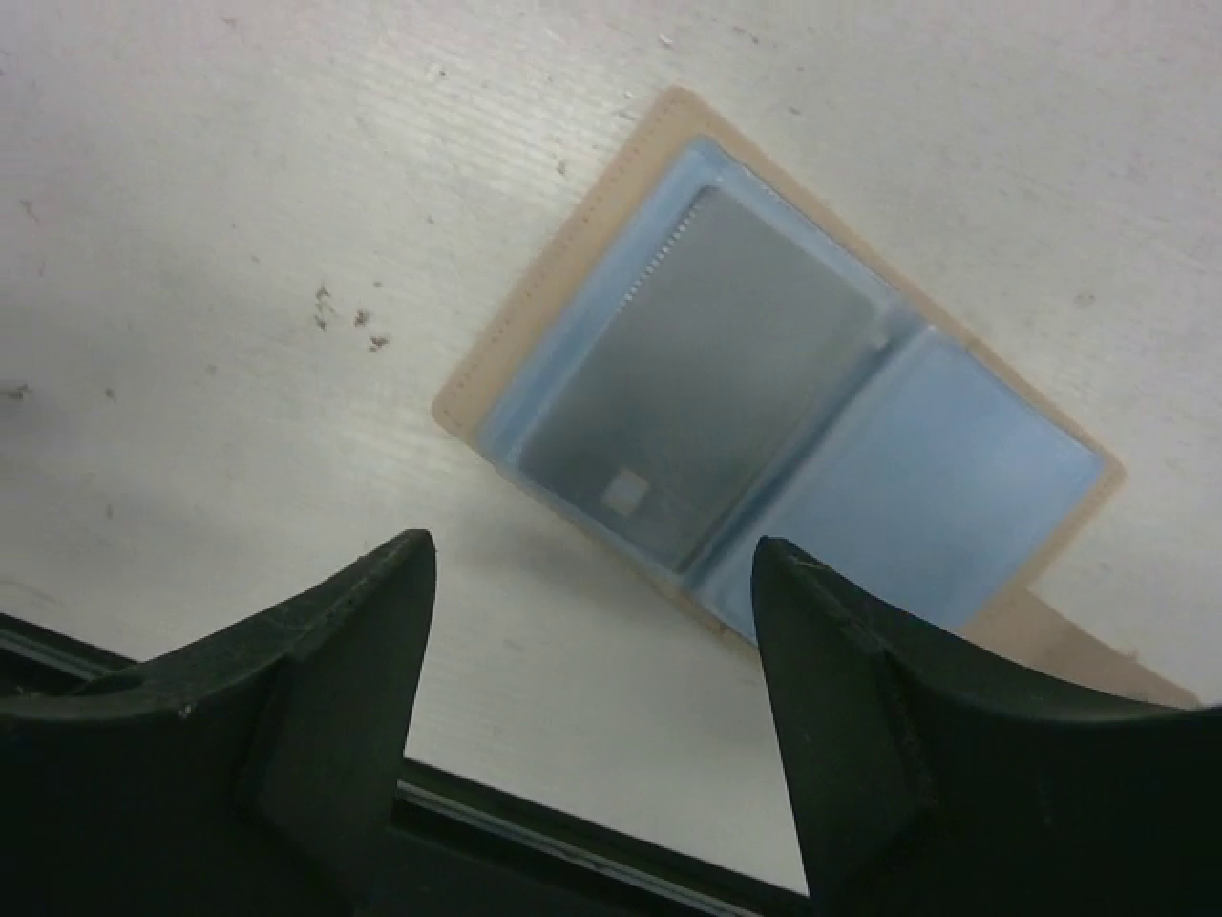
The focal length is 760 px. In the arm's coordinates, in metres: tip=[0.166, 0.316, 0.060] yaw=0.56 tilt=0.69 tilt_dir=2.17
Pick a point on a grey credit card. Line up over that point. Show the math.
Grey credit card: at (736, 335)
Where the gripper would land: (600, 491)
Offset right in the image ≈ 0.035 m
Offset up in the image ≈ 0.042 m
Image right, in the arm's axes = (cos(yaw), sin(yaw)) = (cos(0.56), sin(0.56)) = (0.847, 0.531)
Image up, in the arm's axes = (-sin(yaw), cos(yaw)) = (-0.531, 0.847)
Move = offset right × image right + offset up × image up = 0.035 × (0.847, 0.531) + 0.042 × (-0.531, 0.847) = (0.007, 0.054) m
Target = tip + move = (0.166, 0.316) + (0.007, 0.054) = (0.173, 0.370) m
Distance to move = √(0.007² + 0.054²) = 0.054 m
Lined up already (within 0.02 m)? 0.054 ≥ 0.02, so no
